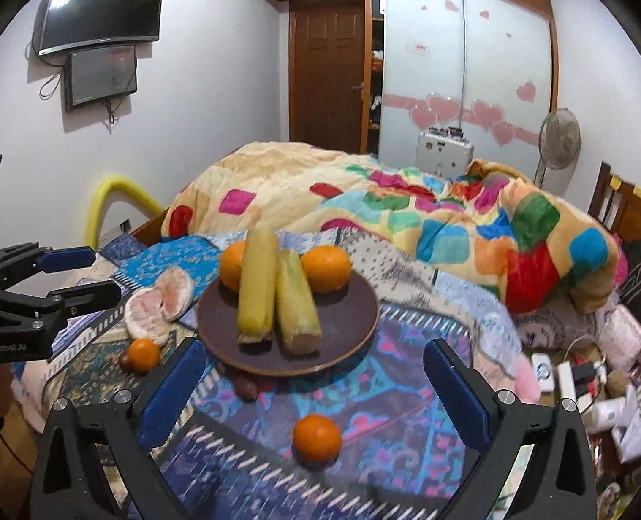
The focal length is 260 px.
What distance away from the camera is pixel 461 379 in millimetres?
75

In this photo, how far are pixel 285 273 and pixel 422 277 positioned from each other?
297 millimetres

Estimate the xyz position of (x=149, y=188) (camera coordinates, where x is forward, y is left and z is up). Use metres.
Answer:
(1.234, 0.982, 0.425)

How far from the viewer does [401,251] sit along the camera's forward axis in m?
0.481

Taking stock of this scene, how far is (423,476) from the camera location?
0.133 meters

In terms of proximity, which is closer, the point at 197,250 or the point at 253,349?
the point at 253,349

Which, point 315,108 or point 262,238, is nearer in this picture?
point 262,238

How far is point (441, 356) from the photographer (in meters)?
0.091

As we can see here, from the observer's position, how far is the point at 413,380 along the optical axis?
0.212 metres

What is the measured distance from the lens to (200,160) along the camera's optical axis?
1.611m

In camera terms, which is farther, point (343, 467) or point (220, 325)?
point (220, 325)

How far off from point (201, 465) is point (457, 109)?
2.181m

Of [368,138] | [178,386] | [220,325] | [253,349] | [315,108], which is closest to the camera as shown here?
[178,386]

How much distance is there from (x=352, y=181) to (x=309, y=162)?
19.8cm

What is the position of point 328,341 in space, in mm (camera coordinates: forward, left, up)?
(242, -8, -78)

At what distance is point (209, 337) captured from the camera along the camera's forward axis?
0.736 ft

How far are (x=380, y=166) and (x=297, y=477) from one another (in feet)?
3.450

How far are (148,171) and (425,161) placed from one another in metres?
1.692

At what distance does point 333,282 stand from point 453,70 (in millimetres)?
2025

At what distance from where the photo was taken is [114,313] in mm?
264

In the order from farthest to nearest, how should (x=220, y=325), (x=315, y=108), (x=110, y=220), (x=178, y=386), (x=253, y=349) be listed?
(x=315, y=108) > (x=110, y=220) > (x=220, y=325) > (x=253, y=349) > (x=178, y=386)

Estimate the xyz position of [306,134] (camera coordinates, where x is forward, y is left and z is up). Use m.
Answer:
(2.600, 0.145, 1.358)

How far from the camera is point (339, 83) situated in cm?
217.6
